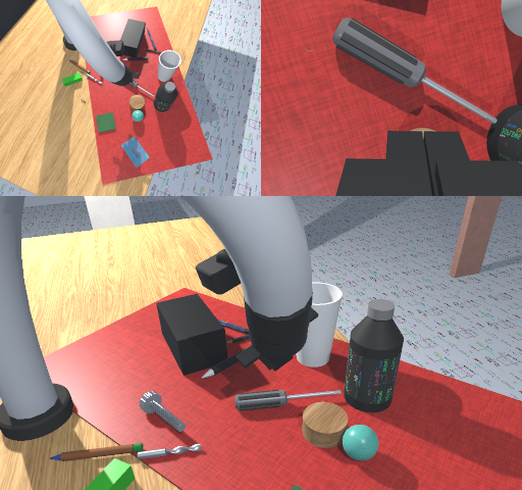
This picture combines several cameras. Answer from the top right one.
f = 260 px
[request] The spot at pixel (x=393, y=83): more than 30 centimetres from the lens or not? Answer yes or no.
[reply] No
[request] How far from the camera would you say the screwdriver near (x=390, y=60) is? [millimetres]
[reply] Its depth is about 178 millimetres.
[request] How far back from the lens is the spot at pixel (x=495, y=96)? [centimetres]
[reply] I'd estimate 22.5 centimetres.
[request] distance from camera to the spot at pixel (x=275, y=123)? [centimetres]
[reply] Close to 18.5 centimetres.
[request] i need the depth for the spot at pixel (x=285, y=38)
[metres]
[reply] Maybe 0.180 metres.
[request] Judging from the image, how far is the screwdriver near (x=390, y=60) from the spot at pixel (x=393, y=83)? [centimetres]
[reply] It's about 2.9 centimetres.
